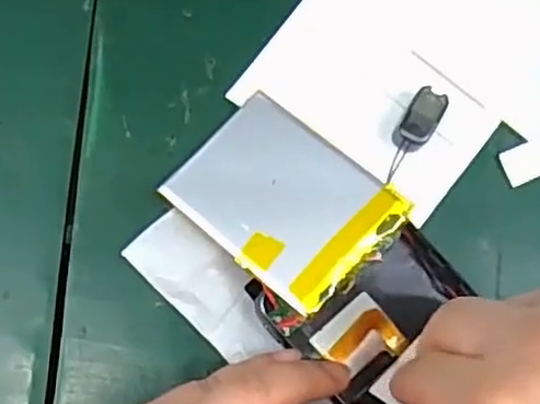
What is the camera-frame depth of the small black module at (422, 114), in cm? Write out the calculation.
Opposite edges: (440, 94), (409, 151)
True size parallel to the image plane ≈ 2.8 cm
Size in pixels = √((440 − 409)² + (151 − 94)²) = 65 px
Focal length ≈ 720 px
Depth = focal length × true size / size in pixels = 720 × 2.8 / 65 = 31.0 cm
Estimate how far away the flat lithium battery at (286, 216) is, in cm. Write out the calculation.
Opposite edges: (211, 136), (358, 266)
True size parallel to the image plane ≈ 7.8 cm
Size in pixels = √((358 − 211)² + (266 − 136)²) = 196 px
Depth = focal length × true size / size in pixels = 720 × 7.8 / 196 = 28.7 cm
